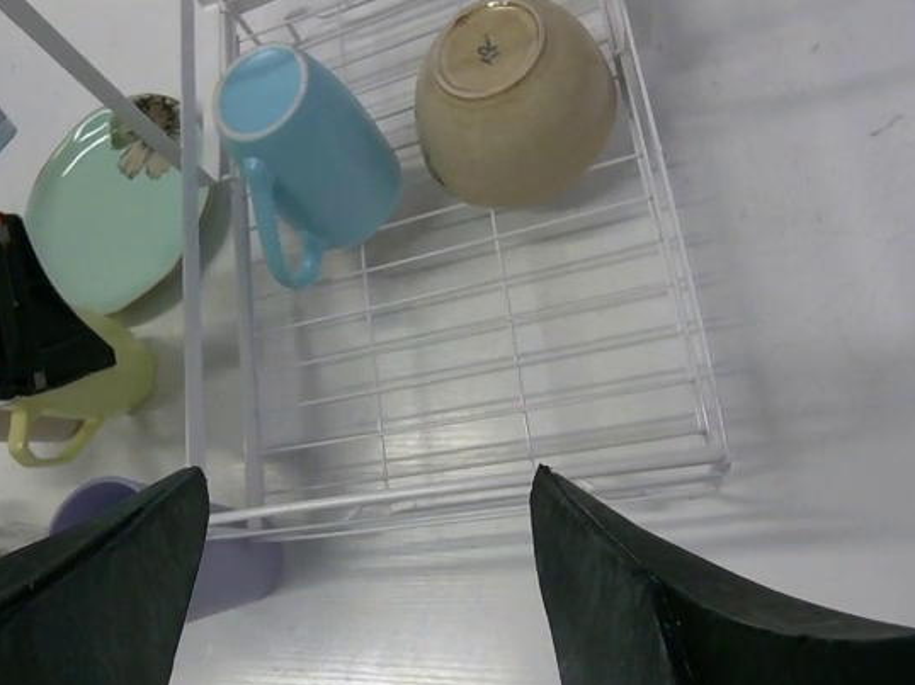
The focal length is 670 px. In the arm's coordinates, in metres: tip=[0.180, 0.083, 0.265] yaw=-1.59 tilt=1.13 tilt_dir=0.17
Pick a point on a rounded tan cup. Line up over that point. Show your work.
Rounded tan cup: pixel (517, 97)
Where the gripper would land: (558, 528)
Offset right in the picture ≈ 0.008 m (measured parallel to the ground, though from here the point appears left of the landing spot)
Offset up in the picture ≈ 0.210 m
Picture right, in the arm's axes = (cos(yaw), sin(yaw)) = (cos(-1.59), sin(-1.59)) = (-0.019, -1.000)
Picture up, in the arm's axes = (-sin(yaw), cos(yaw)) = (1.000, -0.019)
Move = offset right · picture right + offset up · picture up = 0.008 · (-0.019, -1.000) + 0.210 · (1.000, -0.019) = (0.210, -0.012) m
Target = tip + move = (0.180, 0.083) + (0.210, -0.012) = (0.390, 0.071) m
Distance to move = √(0.210² + (-0.012)²) = 0.210 m
Already lined up (within 0.02 m)? 0.210 ≥ 0.02, so no
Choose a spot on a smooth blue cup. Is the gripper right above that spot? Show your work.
Smooth blue cup: pixel (317, 162)
Where the gripper would land: (558, 528)
Offset right in the picture ≈ -0.098 m
Offset up in the picture ≈ 0.190 m
Picture right, in the arm's axes = (cos(yaw), sin(yaw)) = (cos(-1.59), sin(-1.59)) = (-0.019, -1.000)
Picture up, in the arm's axes = (-sin(yaw), cos(yaw)) = (1.000, -0.019)
Move = offset right · picture right + offset up · picture up = -0.098 · (-0.019, -1.000) + 0.190 · (1.000, -0.019) = (0.192, 0.094) m
Target = tip + move = (0.180, 0.083) + (0.192, 0.094) = (0.372, 0.177) m
Distance to move = √(0.192² + 0.094²) = 0.214 m
Lined up (within 0.02 m)? 0.214 ≥ 0.02, so no
